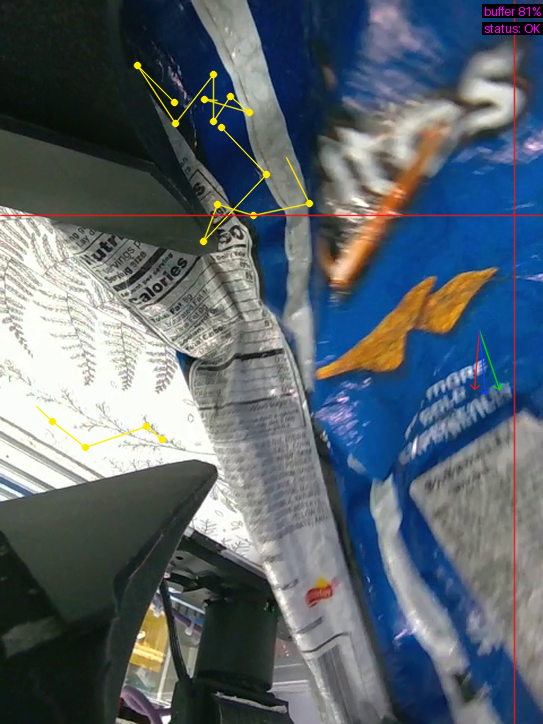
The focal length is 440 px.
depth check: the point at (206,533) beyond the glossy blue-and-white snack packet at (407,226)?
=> yes
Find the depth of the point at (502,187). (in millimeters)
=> 124 mm
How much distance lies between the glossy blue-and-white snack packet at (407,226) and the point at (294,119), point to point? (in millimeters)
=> 46 mm
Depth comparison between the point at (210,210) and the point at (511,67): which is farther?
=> the point at (210,210)
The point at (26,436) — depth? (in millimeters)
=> 261 mm
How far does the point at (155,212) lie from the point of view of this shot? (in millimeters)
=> 112 mm
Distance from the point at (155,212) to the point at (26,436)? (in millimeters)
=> 205 mm
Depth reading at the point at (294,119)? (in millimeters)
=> 120 mm
